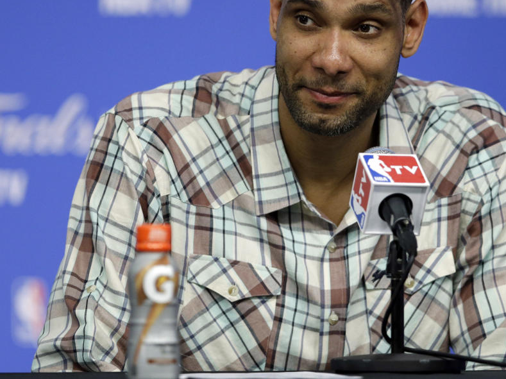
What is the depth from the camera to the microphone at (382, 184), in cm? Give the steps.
Edges: (385, 149), (385, 235)
Actual span across the view ≈ 8.6 cm
Span in pixels = 235 - 149 = 86 px
Focal length ≈ 4860 px
Depth = focal length × actual span / span in pixels = 4860 × 8.6 / 86 = 486.0 cm
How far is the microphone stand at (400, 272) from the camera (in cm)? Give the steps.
Edges: (400, 194), (400, 374)
Actual span across the view ≈ 17.9 cm
Span in pixels = 374 - 194 = 180 px
Depth = focal length × actual span / span in pixels = 4860 × 17.9 / 180 = 483.3 cm
